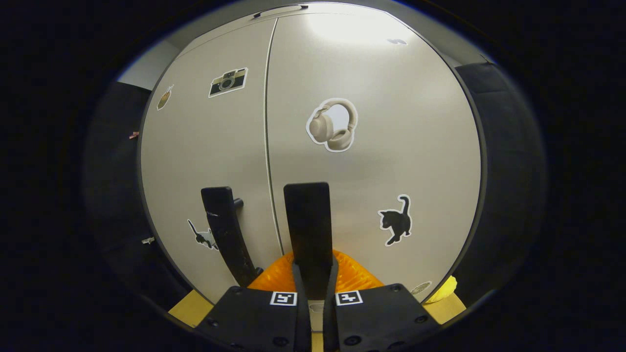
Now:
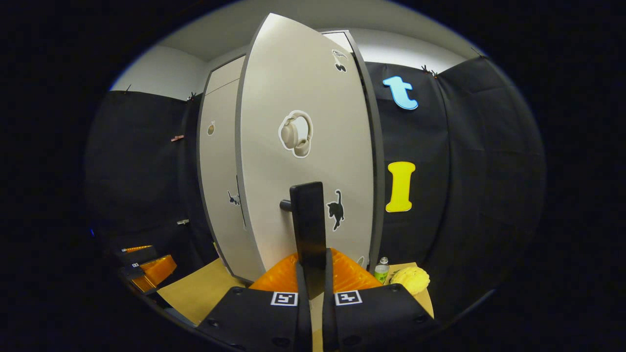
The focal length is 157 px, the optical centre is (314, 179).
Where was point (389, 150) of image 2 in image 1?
hidden
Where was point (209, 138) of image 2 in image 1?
[159, 114]
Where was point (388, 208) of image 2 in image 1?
hidden
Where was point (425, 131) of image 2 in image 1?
hidden
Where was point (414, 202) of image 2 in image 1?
hidden
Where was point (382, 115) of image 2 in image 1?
hidden
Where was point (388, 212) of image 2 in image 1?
hidden
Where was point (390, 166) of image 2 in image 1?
hidden
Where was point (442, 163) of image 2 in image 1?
hidden
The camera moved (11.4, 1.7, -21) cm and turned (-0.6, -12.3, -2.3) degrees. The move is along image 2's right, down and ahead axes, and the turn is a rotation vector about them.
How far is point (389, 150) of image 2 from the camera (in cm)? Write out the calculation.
Match in image 1: hidden, so can't triangulate
Depth ≈ 75.0 cm
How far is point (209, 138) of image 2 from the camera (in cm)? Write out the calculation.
Match in image 1: (159, 114)
Lens distortion: too large to triangulate
Depth ≈ 38.3 cm
